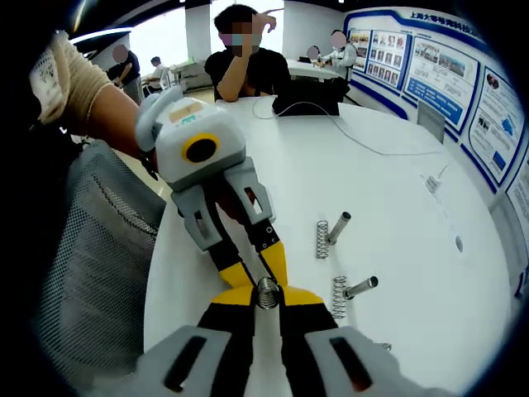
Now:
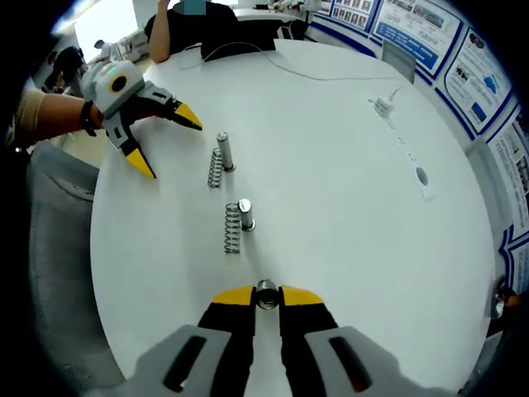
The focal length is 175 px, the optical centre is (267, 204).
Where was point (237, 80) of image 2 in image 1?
[316, 145]
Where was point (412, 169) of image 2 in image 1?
[452, 239]
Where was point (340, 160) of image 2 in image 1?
[407, 237]
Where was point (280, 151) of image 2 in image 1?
[367, 228]
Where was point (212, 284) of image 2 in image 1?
hidden
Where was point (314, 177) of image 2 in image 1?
[392, 253]
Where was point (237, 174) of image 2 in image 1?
[336, 247]
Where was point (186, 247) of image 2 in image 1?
hidden
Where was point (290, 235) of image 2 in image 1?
[377, 302]
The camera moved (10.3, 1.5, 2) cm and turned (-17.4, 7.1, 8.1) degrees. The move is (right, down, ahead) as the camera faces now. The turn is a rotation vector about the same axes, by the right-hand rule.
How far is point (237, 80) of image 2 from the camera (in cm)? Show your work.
In image 1: (316, 145)
Lens distortion: too large to triangulate
Depth: about 29.6 cm
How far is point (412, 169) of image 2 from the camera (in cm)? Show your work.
In image 1: (452, 239)
Lens distortion: too large to triangulate
Depth: about 24.3 cm
